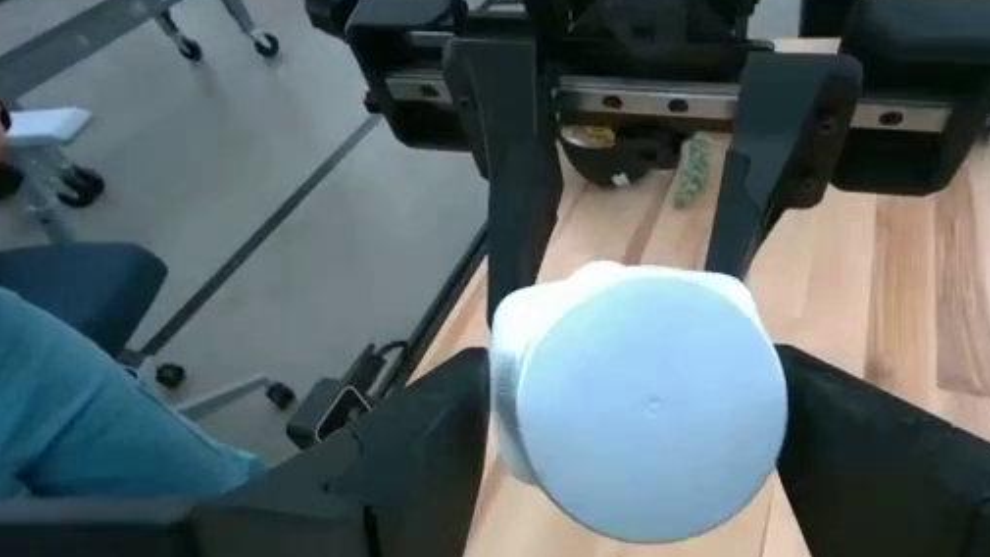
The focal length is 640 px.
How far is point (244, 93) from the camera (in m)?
3.082
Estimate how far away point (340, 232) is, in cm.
213.1
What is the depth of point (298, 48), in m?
3.372
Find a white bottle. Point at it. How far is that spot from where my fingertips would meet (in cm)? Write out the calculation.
Where the fingertips would meet: pixel (635, 378), depth ≈ 10.9 cm
White bottle: pixel (634, 361), depth ≈ 9.3 cm
Ahead = object depth - fingertip depth = 9.3 - 10.9 = -1.6 cm
Right of the fingertips ≈ -0.2 cm
Down from the fingertips ≈ -0.5 cm
Distance = √(ahead² + right² + down²) = √((-1.6)² + (-0.2)² + (-0.5)²) = 1.7 cm
